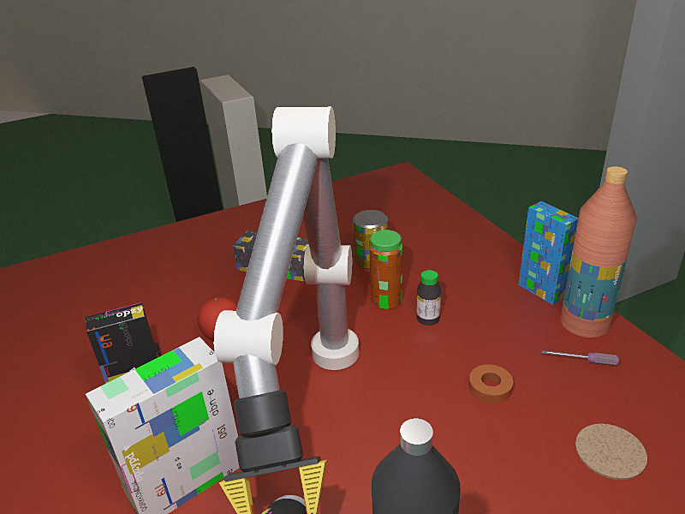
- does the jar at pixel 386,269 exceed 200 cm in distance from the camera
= Nope
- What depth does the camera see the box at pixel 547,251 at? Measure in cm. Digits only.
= 115.6
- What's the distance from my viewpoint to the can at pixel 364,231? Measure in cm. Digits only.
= 127.6
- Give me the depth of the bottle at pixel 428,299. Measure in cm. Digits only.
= 113.2
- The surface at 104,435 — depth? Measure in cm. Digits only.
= 77.5
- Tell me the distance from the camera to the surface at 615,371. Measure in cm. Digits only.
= 104.2
